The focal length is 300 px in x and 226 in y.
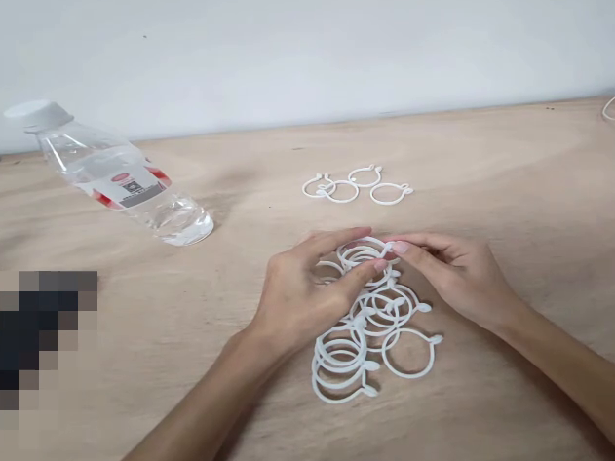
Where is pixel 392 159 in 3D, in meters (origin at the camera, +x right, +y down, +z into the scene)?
(0.125, -0.138, 0.419)

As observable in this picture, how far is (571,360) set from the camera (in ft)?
0.66

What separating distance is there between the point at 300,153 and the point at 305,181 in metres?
0.08

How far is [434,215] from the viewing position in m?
0.35

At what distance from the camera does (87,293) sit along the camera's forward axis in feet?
1.36

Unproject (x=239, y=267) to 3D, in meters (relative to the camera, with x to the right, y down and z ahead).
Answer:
(-0.072, 0.051, 0.371)

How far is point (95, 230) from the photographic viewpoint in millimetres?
468

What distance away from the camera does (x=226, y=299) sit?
1.152 ft

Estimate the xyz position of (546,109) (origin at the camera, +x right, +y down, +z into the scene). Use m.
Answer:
(0.421, -0.278, 0.431)

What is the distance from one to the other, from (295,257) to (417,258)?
0.330 ft

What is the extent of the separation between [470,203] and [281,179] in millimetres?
265

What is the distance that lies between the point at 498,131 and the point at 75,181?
53.5 centimetres

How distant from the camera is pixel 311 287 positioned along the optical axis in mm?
240

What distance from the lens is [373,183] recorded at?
0.40 metres

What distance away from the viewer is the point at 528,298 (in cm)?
27.2

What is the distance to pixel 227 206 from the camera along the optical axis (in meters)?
0.44
